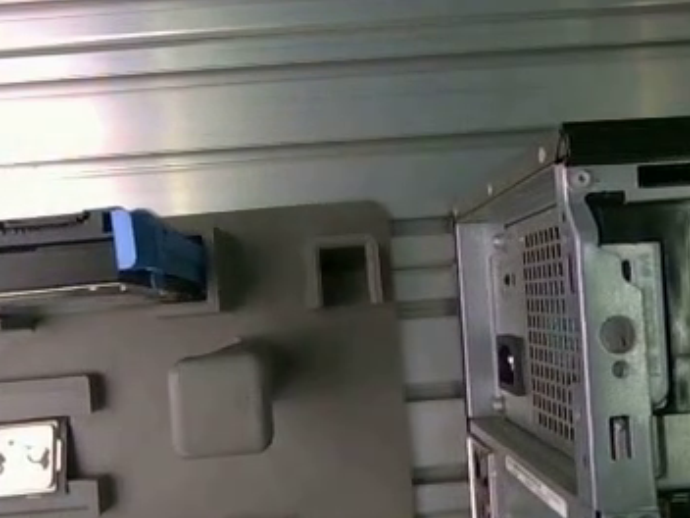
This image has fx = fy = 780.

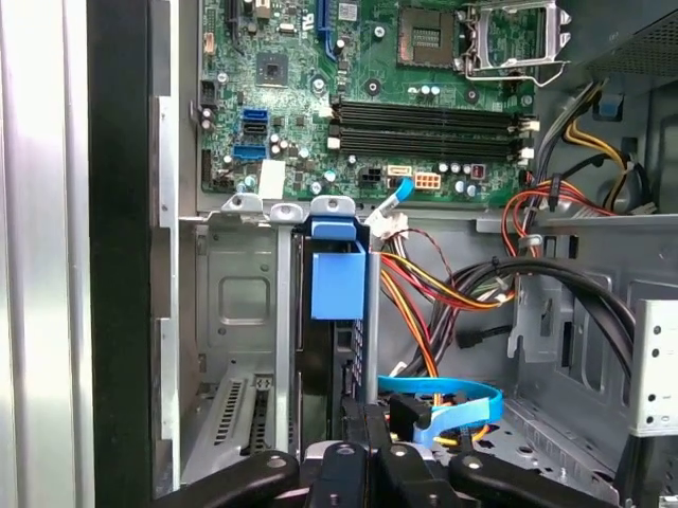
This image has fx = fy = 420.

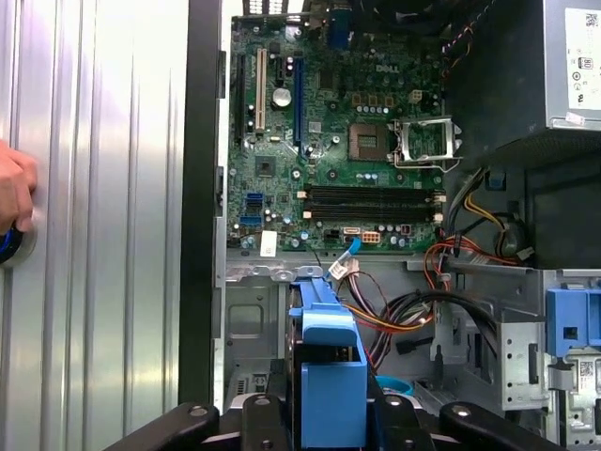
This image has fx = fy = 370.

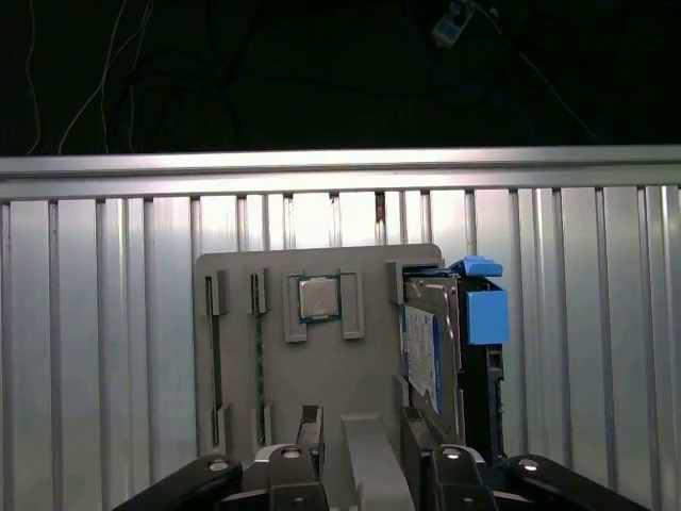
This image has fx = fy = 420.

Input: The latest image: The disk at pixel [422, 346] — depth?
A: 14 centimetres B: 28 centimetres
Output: B
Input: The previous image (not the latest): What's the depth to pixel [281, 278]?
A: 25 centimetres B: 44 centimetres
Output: A
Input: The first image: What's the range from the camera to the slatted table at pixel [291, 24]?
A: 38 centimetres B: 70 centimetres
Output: A
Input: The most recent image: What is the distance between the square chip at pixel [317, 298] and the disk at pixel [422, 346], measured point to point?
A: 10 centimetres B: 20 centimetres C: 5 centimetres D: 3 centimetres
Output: A
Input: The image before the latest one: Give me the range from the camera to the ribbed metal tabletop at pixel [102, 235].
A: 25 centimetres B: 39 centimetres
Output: B
